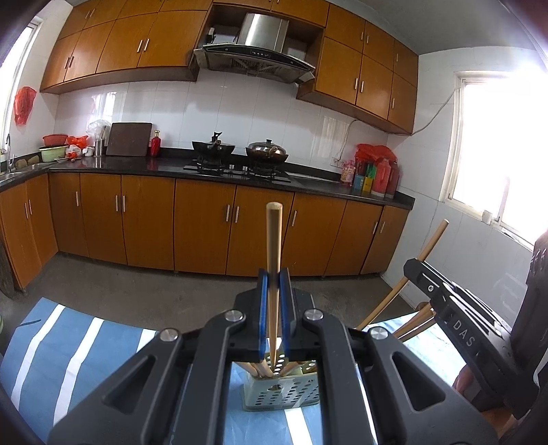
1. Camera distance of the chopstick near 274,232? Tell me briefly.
Estimated at 0.10 m.
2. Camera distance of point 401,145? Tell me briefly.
Estimated at 1.76 m.
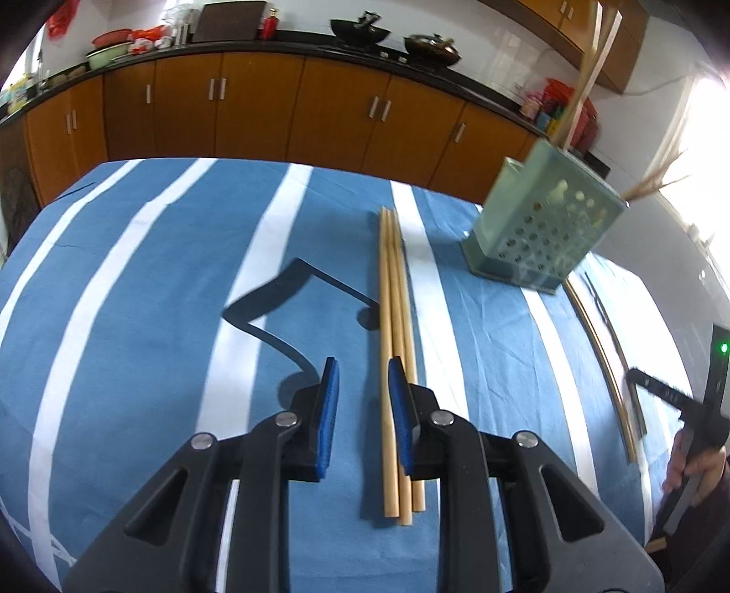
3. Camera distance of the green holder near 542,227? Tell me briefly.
Estimated at 0.21 m.
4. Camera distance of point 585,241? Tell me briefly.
Estimated at 0.21 m.
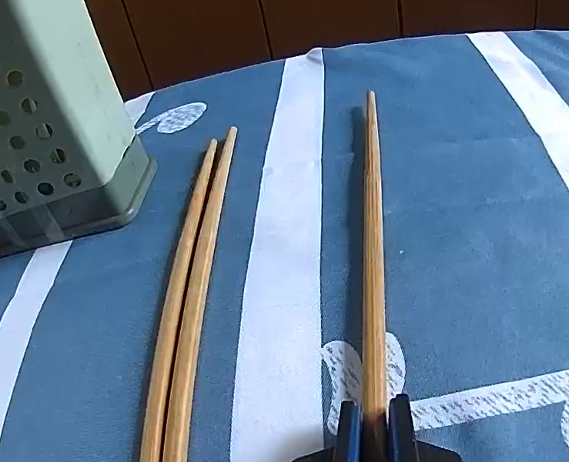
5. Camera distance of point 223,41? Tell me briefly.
Estimated at 1.30 m.
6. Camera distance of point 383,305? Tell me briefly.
Estimated at 0.15 m.
